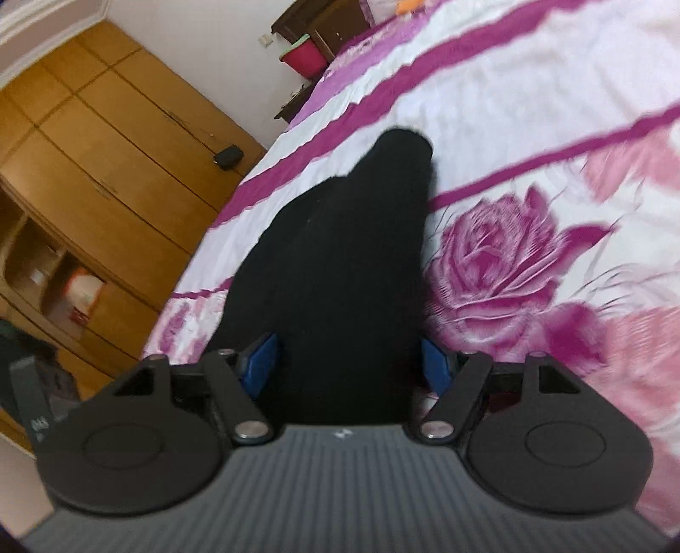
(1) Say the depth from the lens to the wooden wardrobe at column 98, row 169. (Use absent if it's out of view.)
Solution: around 1.54 m
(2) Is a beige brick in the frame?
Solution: no
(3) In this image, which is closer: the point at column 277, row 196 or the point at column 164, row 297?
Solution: the point at column 277, row 196
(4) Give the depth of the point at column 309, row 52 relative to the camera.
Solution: around 1.64 m
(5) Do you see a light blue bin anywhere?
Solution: no
